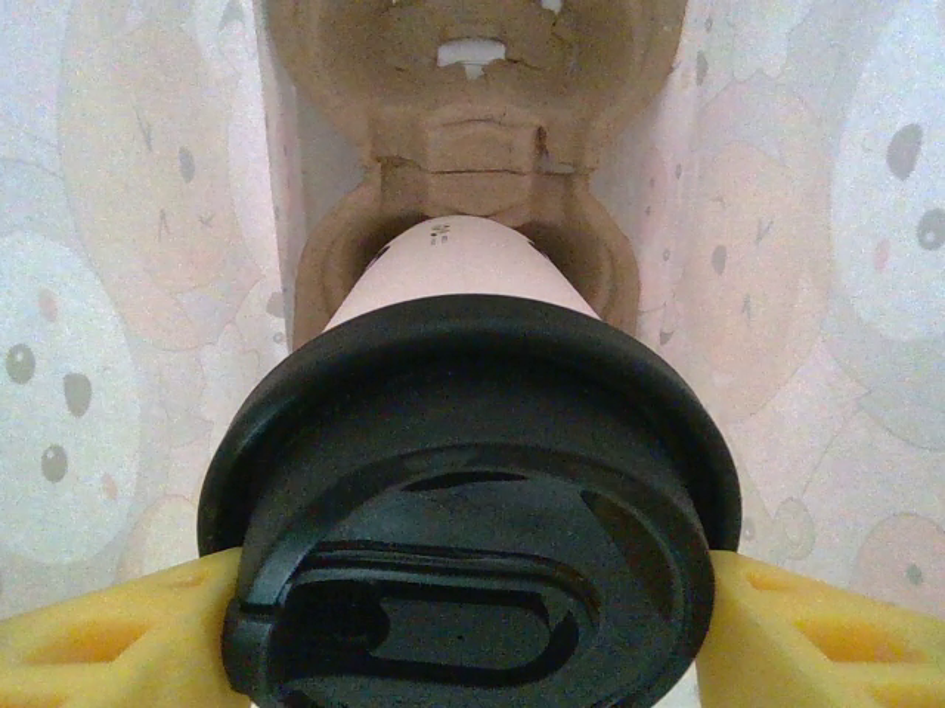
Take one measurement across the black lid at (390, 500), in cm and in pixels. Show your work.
Physical size ≈ 8.0 cm
Opposite edges: (201, 502), (738, 499)
Size in pixels = √((738 − 201)² + (502 − 499)²) = 537 px
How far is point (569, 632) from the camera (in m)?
0.078
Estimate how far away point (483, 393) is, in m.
0.071
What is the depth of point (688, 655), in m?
0.081
